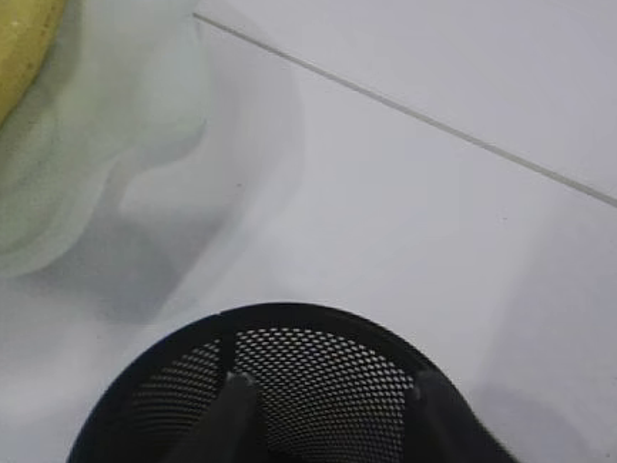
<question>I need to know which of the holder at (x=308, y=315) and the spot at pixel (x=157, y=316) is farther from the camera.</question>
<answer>the spot at pixel (x=157, y=316)</answer>
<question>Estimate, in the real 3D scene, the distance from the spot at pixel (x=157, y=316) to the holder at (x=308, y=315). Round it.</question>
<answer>approx. 12 cm</answer>
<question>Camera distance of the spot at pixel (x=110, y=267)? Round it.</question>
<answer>approx. 27 cm</answer>
